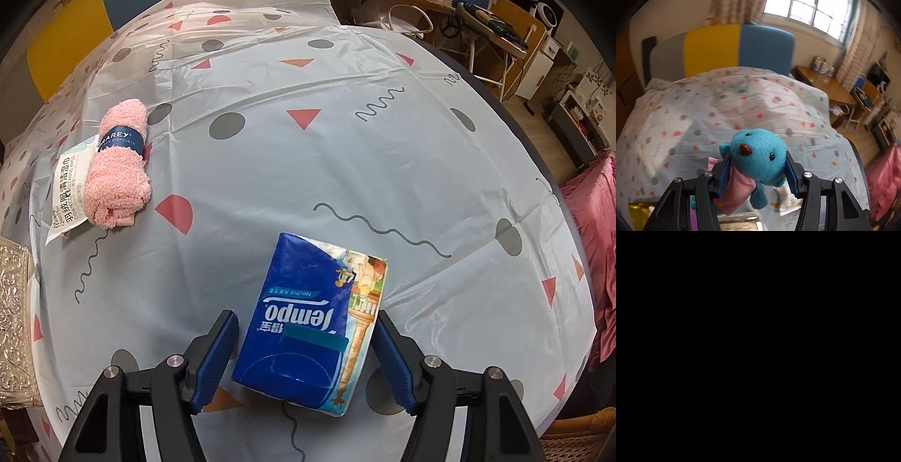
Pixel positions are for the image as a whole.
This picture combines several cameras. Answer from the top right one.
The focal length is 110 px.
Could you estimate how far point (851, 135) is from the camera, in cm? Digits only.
118.4
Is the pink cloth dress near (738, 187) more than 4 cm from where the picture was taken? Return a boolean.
True
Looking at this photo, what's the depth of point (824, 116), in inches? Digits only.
23.0
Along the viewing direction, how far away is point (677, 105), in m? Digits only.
0.407
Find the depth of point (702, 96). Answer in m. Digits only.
0.524
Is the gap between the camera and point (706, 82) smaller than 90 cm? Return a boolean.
True
